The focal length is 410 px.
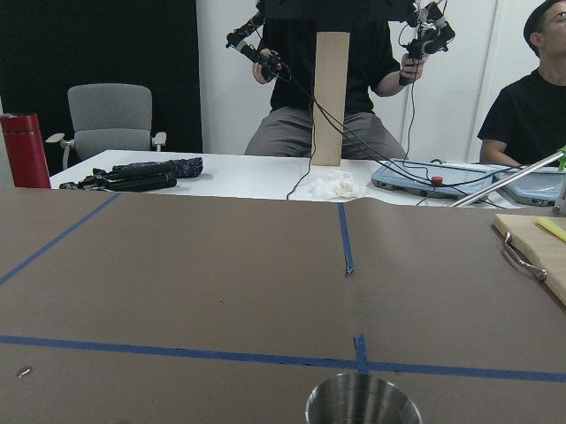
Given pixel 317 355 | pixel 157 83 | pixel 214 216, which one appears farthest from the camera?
pixel 157 83

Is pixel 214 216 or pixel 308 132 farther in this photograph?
pixel 308 132

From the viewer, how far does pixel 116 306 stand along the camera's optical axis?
43.6 centimetres

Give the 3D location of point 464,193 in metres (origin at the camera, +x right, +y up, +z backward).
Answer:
(0.445, 0.050, -1.010)

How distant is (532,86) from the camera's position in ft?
5.415

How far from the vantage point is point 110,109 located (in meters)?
2.313

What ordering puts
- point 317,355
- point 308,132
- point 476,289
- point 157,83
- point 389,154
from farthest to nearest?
point 157,83, point 308,132, point 389,154, point 476,289, point 317,355

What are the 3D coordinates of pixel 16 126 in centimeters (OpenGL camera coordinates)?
(-50.6, 16.6, -77.5)

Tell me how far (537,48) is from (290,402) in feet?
6.054

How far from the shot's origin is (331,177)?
3.647ft

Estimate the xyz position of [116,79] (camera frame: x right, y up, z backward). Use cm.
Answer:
(-95.9, 77.2, -235.7)

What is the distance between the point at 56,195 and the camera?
745 millimetres

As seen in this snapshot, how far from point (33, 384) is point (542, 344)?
456mm

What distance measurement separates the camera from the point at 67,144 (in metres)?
2.241

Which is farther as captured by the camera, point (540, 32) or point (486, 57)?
point (486, 57)

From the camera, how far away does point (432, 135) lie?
256.3 centimetres

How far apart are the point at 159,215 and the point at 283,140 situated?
0.900m

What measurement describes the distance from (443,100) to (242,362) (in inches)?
97.59

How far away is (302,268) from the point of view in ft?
1.695

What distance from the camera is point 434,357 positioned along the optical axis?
373mm

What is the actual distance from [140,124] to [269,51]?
121.0 centimetres

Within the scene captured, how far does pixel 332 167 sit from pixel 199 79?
1475 mm
